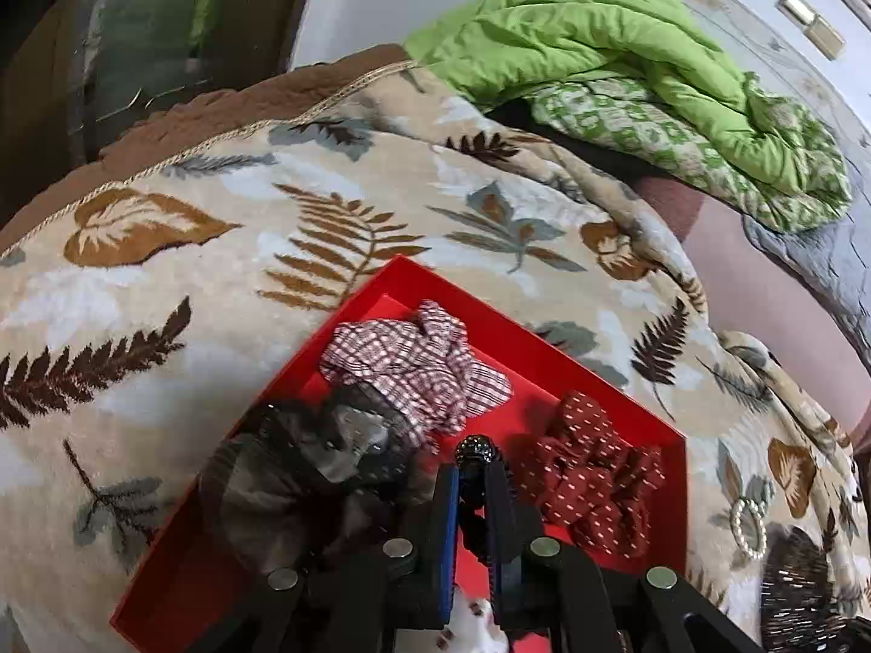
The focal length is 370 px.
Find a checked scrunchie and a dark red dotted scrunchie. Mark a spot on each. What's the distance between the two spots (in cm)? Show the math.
Checked scrunchie: at (414, 366), depth ≈ 17.8 cm
Dark red dotted scrunchie: at (591, 475), depth ≈ 18.3 cm
Offset across the image ≈ 10.5 cm
Depth offset = 18.3 − 17.8 = 0.5 cm
Total distance = √(offset across the image² + depth offset²) = √(10.5² + 0.5²) = 10.5 cm
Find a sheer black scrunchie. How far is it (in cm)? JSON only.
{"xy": [306, 475], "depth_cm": 11.2}
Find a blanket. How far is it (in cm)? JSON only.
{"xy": [171, 310], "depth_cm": 16.5}
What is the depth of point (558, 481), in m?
0.177
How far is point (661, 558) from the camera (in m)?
0.188
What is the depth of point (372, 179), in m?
0.328
